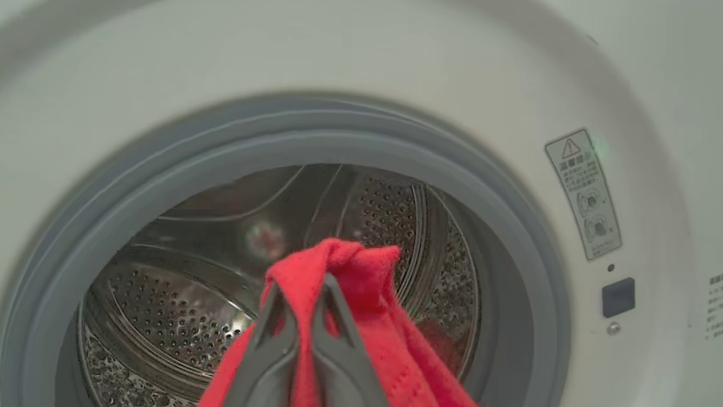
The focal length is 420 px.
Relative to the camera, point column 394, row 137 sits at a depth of 0.202m.
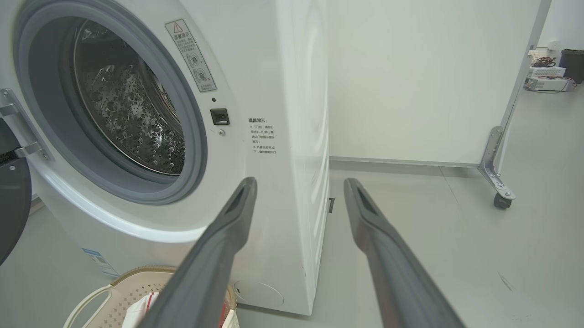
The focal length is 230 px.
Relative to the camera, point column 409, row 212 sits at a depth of 0.757m.
